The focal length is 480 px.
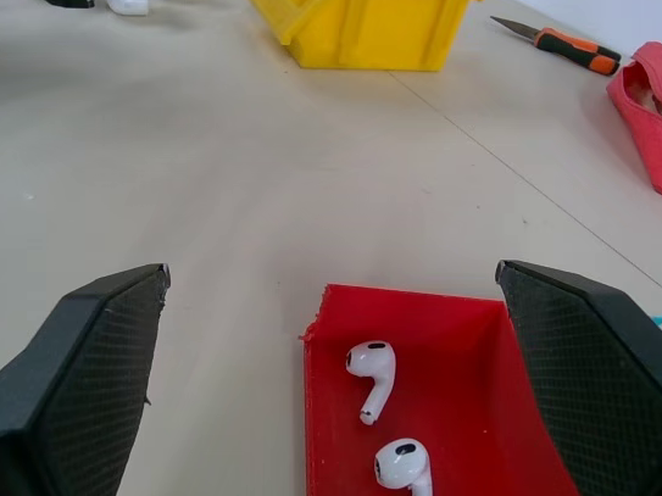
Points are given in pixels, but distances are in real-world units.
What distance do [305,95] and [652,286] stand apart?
268 millimetres

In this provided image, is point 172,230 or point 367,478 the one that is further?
point 172,230

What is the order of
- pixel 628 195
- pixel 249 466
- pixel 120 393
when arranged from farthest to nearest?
pixel 628 195 → pixel 249 466 → pixel 120 393

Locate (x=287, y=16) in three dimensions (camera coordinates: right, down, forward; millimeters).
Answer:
(-35, -184, 378)

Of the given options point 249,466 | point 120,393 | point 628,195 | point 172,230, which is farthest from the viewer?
point 628,195

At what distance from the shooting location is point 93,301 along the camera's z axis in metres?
0.07

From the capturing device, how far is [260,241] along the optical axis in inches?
9.57

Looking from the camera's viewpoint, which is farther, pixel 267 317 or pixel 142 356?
pixel 267 317

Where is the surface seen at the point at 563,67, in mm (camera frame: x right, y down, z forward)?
(271, -211, 564)

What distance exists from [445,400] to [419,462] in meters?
0.04

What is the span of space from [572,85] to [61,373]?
1.902ft

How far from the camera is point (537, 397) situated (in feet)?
0.29

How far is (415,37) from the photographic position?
1.398 ft

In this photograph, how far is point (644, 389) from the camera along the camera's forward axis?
0.06m

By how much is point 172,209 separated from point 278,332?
93 millimetres

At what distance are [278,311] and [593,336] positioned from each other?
0.16 metres

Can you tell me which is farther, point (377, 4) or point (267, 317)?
point (377, 4)

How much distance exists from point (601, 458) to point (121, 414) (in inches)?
2.84

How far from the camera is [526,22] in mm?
679

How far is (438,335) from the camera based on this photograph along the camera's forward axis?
0.20 meters

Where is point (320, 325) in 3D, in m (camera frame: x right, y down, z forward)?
(-0.005, 0.032, 0.197)

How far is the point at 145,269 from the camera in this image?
9.4 centimetres

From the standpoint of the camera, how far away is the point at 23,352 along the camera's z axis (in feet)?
0.20
